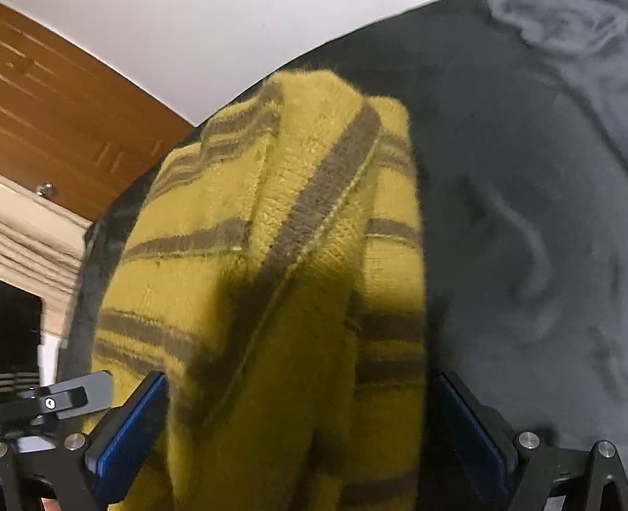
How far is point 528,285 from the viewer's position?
0.116 metres

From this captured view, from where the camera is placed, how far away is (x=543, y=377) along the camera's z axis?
98 mm

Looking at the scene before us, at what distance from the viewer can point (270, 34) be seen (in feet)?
3.794

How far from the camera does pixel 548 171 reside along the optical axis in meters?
0.127

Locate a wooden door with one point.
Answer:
(17, 111)

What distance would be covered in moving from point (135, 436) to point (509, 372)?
14.1cm

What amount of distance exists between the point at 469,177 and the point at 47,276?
1338 mm

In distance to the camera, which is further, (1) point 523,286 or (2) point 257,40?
(2) point 257,40

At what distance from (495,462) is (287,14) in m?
1.483

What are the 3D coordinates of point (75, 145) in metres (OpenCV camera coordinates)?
(-1.172, -0.575, 1.172)

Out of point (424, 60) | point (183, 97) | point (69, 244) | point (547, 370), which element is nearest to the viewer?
point (547, 370)

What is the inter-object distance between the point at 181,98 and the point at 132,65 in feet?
1.212

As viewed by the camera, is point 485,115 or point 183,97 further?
point 183,97

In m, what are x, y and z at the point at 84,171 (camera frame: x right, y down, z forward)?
(-1.119, -0.438, 1.213)

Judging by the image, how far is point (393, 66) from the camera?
0.227 metres

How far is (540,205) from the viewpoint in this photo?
12.5cm

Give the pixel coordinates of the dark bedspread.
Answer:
[580,229]

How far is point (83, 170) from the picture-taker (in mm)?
1211

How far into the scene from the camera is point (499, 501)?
51 mm
